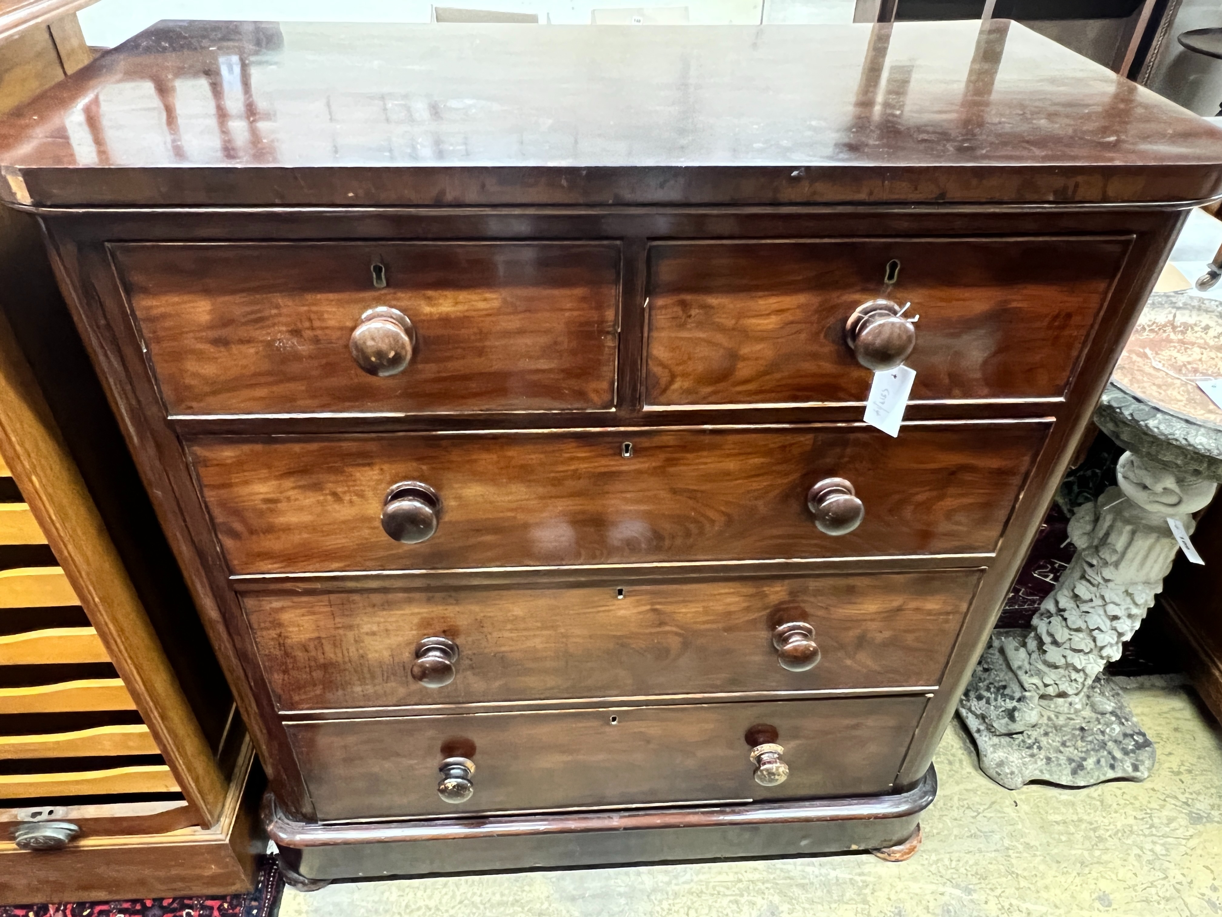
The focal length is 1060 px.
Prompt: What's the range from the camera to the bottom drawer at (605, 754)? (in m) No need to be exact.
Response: 1.51

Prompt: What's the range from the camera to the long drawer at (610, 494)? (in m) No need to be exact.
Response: 1.21

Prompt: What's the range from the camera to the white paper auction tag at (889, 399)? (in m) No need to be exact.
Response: 1.13

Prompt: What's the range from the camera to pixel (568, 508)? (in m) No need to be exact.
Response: 1.22

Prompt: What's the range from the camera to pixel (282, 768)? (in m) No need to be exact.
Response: 1.47

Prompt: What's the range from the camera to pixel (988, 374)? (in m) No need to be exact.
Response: 1.14

